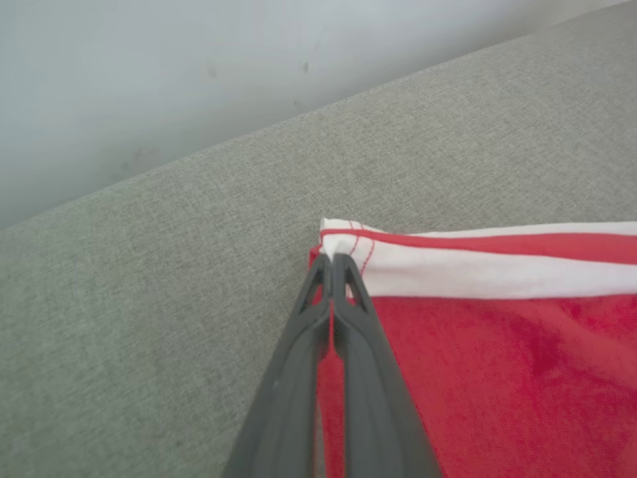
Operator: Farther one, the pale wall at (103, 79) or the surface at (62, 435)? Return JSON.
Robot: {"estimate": "pale wall at (103, 79)"}
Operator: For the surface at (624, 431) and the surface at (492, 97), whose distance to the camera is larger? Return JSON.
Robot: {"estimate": "surface at (492, 97)"}
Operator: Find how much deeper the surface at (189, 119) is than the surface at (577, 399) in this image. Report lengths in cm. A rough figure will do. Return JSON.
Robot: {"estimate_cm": 15}
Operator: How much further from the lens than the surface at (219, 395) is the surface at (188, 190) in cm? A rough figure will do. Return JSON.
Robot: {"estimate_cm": 4}
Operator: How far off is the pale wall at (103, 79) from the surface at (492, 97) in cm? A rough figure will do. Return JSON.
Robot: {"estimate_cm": 24}
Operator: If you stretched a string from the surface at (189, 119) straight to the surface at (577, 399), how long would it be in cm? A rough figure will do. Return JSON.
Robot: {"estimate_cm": 30}
